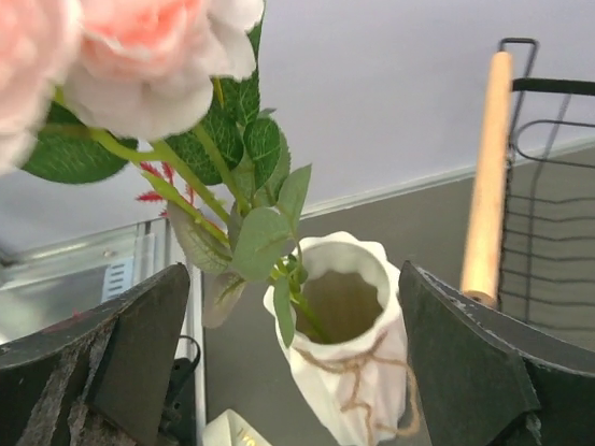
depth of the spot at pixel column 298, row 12 40.2 cm
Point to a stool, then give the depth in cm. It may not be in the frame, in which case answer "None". None
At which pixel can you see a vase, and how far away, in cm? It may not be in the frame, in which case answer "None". column 346, row 375, 21.9 cm
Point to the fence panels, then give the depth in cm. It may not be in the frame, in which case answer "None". None
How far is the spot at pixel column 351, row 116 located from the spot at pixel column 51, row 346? 46.4 cm
